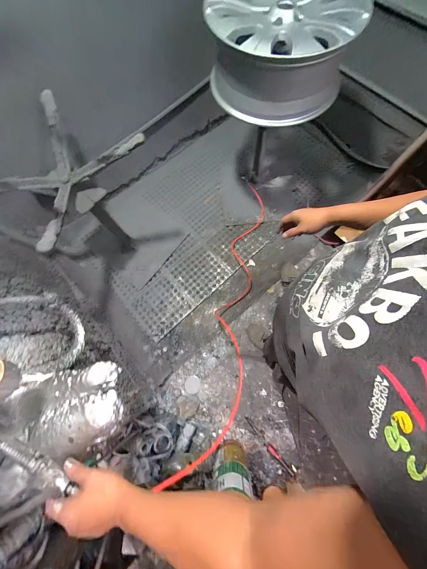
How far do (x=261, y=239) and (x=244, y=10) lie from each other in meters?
1.048

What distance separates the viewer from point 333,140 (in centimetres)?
139.5

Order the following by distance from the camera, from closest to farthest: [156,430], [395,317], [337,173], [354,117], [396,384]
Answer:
[396,384] → [395,317] → [156,430] → [354,117] → [337,173]

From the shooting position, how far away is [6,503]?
1.480 ft

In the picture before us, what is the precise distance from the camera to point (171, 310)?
4.737 ft

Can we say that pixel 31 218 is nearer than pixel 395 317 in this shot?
No

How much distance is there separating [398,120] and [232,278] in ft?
4.338

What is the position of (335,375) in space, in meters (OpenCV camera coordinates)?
(0.127, 0.093, 0.244)

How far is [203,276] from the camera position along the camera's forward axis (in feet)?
4.878

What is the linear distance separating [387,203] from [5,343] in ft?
3.300

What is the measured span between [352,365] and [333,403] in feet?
0.150

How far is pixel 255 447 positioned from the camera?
4.100 ft

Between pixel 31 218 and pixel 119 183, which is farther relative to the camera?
pixel 119 183

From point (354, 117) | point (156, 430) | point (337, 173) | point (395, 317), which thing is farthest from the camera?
point (337, 173)

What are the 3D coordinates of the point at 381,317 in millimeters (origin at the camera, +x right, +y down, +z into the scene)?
(160, 31, 218)

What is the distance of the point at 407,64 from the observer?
93.4 centimetres

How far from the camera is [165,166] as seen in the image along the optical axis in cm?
169.4

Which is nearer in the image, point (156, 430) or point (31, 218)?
point (156, 430)

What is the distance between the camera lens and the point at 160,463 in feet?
3.566

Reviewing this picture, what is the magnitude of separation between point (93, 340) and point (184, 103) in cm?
140.6

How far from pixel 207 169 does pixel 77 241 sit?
1.068m

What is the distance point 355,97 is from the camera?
1.126 m

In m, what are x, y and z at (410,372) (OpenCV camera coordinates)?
(0.148, 0.065, 0.175)
